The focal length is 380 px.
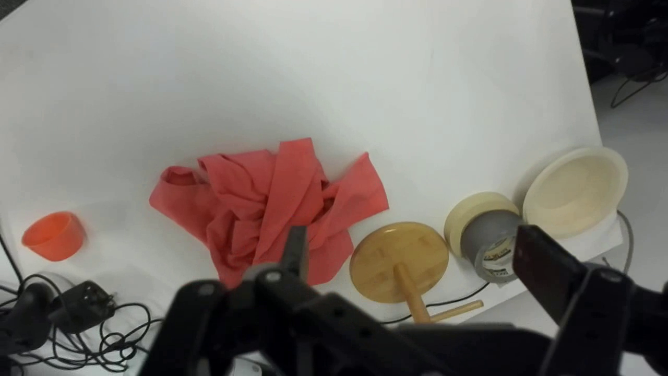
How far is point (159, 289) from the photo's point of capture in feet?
1.927

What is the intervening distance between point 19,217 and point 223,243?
0.875 ft

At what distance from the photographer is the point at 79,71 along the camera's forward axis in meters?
0.426

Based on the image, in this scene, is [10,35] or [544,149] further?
[544,149]

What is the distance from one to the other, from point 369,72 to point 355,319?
16.47 inches

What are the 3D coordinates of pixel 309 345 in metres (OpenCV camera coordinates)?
(-0.007, 0.039, 0.095)

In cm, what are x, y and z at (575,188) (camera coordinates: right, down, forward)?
(36.9, -0.2, 59.1)

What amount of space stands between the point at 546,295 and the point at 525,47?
43.5 centimetres

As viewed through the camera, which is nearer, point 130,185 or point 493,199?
point 130,185

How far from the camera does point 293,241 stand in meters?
0.141

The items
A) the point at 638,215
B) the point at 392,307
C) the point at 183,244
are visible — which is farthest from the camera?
the point at 638,215

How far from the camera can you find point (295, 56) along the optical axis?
0.449m

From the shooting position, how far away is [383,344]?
81 mm

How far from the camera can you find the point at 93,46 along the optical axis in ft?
1.366

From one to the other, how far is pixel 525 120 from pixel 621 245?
1.449ft

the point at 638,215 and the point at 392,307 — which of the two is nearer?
the point at 392,307

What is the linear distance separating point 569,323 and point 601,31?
3.208 ft

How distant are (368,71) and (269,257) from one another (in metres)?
0.265

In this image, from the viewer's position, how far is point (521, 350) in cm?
8.8

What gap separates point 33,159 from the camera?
0.465 metres

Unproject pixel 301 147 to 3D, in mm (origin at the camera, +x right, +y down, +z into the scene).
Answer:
(-44, -54, 483)

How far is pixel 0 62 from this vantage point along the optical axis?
0.411m

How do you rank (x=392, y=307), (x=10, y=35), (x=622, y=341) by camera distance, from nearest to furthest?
(x=622, y=341) < (x=10, y=35) < (x=392, y=307)
